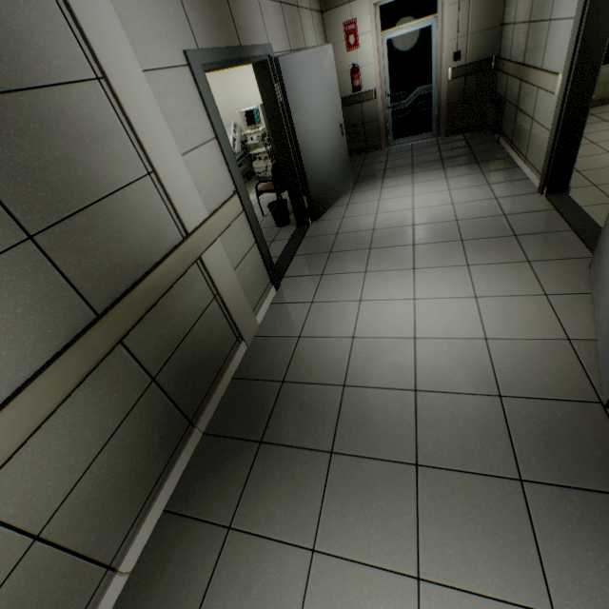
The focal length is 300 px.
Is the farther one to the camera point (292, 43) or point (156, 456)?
point (292, 43)

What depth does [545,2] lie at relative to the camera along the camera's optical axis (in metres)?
3.50

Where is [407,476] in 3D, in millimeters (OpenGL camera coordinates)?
(577, -960, -1702)

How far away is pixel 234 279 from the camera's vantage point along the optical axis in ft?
8.79

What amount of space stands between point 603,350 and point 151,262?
9.23 feet

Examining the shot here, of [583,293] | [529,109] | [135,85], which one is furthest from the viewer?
[529,109]

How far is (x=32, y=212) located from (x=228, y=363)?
1.67m

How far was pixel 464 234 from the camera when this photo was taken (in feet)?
11.3

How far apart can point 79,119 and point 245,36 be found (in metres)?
2.37

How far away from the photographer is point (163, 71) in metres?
2.02

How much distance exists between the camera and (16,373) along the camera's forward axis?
124 centimetres

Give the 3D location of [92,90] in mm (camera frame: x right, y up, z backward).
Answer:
(-1090, 1100, -1567)

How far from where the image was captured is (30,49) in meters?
1.32

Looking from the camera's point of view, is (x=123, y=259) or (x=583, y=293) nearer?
(x=123, y=259)

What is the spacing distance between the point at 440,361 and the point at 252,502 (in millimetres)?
1564

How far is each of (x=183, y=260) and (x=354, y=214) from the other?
10.4 feet

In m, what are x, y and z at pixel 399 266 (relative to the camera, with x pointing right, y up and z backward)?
(1.02, 0.40, -3.27)

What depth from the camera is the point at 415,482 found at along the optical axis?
167 cm

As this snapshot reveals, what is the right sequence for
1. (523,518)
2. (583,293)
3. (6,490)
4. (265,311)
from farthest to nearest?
(265,311) → (583,293) → (523,518) → (6,490)

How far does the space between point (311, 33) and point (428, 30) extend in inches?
93.6

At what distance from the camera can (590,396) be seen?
179cm

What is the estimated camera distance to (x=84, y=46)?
1.53 meters

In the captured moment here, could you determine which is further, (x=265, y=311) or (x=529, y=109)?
(x=529, y=109)
